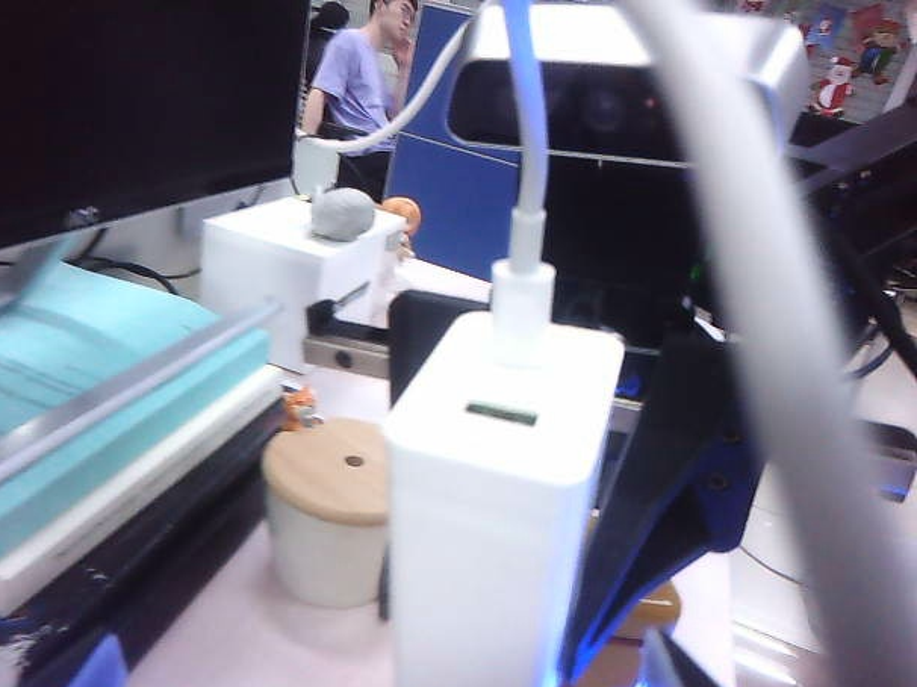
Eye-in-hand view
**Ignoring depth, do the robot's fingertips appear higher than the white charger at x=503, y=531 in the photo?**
no

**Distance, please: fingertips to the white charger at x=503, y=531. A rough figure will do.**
2 cm

